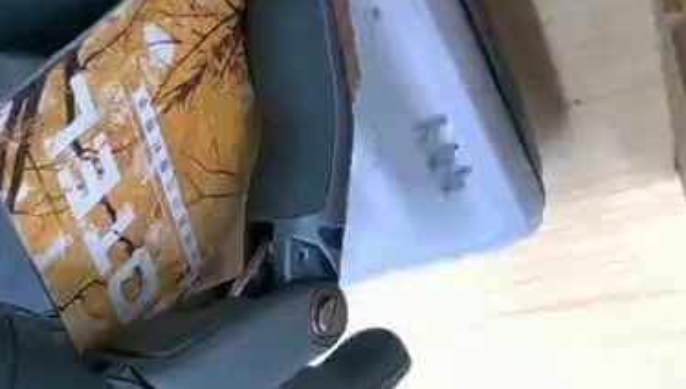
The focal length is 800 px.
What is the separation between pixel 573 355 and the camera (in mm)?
285

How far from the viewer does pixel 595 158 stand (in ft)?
0.72

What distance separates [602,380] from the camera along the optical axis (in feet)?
0.97

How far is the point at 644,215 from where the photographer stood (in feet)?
0.76

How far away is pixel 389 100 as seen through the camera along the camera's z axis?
0.559ft

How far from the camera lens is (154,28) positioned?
0.356ft

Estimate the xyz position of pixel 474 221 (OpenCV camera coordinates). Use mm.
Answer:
(31, 6, 195)

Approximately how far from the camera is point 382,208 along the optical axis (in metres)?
0.20

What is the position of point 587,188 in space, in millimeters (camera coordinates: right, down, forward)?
(67, -2, 226)

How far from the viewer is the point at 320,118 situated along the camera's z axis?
0.12m

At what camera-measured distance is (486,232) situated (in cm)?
19.7

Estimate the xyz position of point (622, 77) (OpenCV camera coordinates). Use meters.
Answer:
(0.067, -0.029, 0.198)
